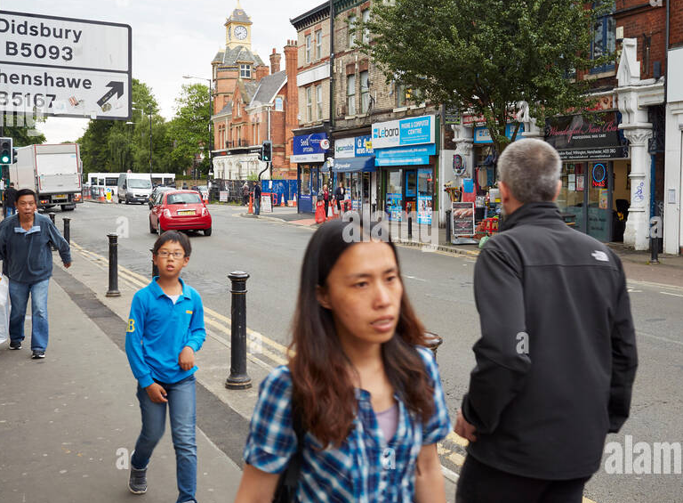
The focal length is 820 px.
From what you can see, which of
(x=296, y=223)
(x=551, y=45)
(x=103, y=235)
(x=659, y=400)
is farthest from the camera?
(x=296, y=223)

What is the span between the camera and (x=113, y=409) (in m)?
6.81

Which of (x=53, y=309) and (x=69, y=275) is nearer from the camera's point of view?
(x=53, y=309)

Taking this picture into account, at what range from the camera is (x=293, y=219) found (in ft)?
128

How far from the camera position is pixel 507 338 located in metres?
2.65

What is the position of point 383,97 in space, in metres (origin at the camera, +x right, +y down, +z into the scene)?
(1.96, -7.03, 37.40)

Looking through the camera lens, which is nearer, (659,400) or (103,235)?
(659,400)

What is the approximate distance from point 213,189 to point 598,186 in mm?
44969

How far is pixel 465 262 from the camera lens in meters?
19.6

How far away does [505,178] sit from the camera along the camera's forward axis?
10.2ft

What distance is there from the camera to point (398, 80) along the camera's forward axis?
22947 mm

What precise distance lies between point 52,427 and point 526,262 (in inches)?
185

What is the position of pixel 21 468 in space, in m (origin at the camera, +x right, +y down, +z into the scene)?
(-2.07, 1.41, 5.40)

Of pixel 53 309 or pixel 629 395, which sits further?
pixel 53 309

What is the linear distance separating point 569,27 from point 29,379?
636 inches

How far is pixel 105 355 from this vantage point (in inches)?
351

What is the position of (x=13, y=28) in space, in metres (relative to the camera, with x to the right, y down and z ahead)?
(-2.67, -1.82, 6.89)

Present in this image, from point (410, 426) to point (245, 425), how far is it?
173 inches

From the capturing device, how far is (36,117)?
7.49 metres

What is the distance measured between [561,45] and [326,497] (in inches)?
763

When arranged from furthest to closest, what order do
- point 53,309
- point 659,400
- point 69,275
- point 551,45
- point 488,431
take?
point 551,45 → point 69,275 → point 53,309 → point 659,400 → point 488,431

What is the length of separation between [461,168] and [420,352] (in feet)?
91.9

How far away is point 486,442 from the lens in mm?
2802
